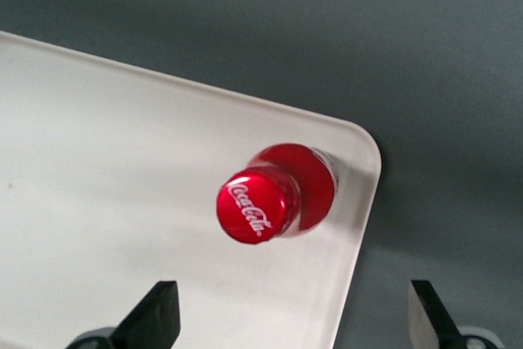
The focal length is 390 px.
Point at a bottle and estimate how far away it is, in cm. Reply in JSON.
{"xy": [283, 192], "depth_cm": 17.3}
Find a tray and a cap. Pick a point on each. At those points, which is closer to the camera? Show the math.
Tray: at (110, 155), depth ≈ 33.1 cm
Cap: at (259, 198), depth ≈ 17.1 cm
Comparison: 17.1 < 33.1
Closer to the camera: cap
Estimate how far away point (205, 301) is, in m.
0.324
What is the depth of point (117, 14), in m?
0.333
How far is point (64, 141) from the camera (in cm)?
33.3
